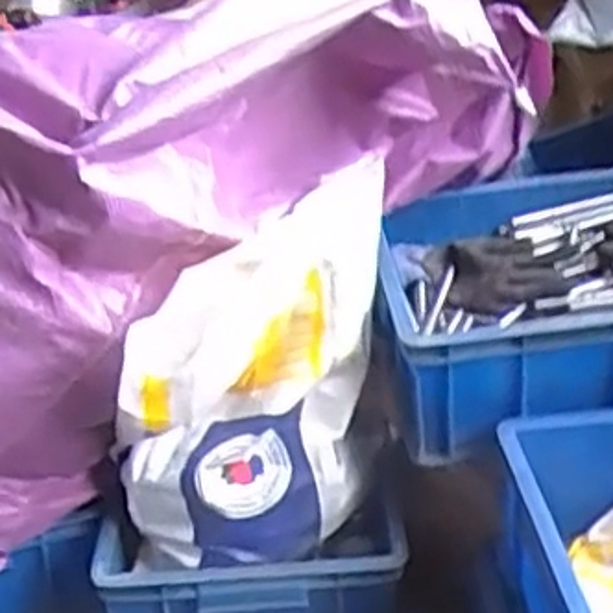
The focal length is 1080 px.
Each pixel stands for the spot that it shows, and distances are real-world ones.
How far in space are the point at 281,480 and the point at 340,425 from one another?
0.077 meters

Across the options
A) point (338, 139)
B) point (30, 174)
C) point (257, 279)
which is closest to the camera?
point (30, 174)

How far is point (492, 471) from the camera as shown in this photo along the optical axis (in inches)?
39.38

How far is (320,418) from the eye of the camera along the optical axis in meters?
1.023

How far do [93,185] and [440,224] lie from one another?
17.83 inches

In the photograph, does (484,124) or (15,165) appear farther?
(484,124)

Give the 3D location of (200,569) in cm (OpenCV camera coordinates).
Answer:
(-9.6, 24.1, 100.9)

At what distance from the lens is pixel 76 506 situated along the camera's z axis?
1.080 meters

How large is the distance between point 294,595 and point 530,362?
309 mm

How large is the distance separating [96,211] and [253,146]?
9.90 inches

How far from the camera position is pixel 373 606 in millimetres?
1059

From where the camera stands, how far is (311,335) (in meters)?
1.014

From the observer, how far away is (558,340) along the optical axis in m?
0.933

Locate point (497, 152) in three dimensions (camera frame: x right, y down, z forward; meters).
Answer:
(0.197, -0.159, 1.095)

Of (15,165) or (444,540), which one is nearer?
(15,165)

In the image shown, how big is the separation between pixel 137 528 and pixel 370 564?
0.223 meters

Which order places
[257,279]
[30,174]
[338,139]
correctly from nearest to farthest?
[30,174], [257,279], [338,139]

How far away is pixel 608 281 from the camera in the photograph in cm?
104.3

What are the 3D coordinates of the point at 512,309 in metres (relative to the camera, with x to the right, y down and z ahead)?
(0.204, 0.003, 1.060)

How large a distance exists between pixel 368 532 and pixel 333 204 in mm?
321

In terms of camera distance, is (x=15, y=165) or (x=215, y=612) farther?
(x=215, y=612)

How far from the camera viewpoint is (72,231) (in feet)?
2.888

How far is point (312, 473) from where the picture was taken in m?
0.992
